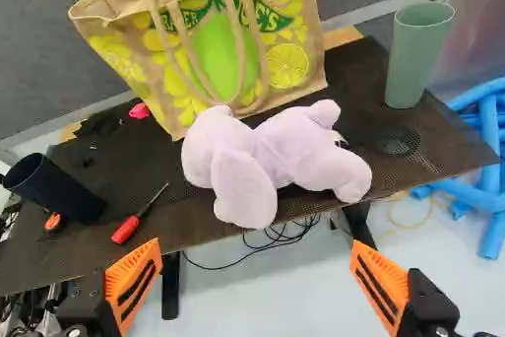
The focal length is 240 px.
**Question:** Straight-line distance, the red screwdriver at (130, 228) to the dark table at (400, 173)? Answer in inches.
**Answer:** 21.2 inches

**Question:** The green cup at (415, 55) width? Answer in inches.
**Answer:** 3.2 inches

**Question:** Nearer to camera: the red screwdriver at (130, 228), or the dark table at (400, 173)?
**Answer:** the dark table

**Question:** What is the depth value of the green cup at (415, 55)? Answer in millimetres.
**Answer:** 403 millimetres

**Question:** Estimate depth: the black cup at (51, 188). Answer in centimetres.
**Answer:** 45.4 centimetres

